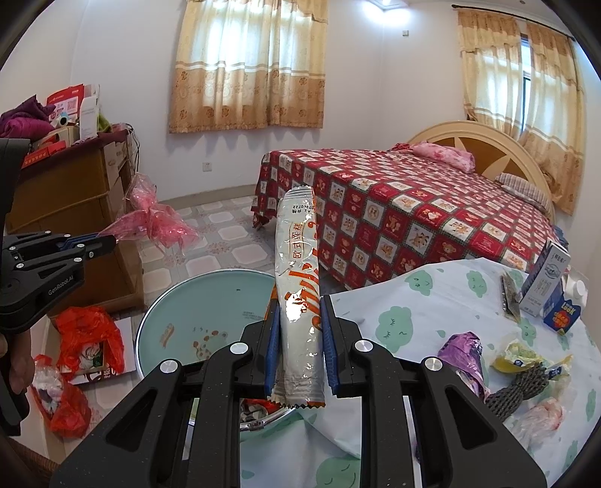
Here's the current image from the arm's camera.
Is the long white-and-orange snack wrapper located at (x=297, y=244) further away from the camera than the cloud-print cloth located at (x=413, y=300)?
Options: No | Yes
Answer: No
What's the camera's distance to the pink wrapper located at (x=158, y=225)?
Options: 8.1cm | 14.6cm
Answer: 14.6cm
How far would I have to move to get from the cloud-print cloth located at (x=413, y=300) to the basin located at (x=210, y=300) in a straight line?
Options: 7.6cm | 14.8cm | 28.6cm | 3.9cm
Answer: 28.6cm
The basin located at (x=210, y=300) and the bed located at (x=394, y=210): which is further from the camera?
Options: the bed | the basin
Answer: the bed
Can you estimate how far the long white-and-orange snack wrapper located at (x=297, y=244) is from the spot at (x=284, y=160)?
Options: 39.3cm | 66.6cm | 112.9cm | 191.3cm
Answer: 112.9cm
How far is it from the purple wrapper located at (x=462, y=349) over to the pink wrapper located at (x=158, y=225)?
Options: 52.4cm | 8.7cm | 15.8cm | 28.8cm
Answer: 28.8cm
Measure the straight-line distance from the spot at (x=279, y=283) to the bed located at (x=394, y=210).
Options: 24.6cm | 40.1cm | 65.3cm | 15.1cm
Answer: 65.3cm
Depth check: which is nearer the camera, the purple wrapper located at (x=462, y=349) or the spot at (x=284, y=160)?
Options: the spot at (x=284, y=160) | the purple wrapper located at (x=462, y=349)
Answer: the purple wrapper located at (x=462, y=349)
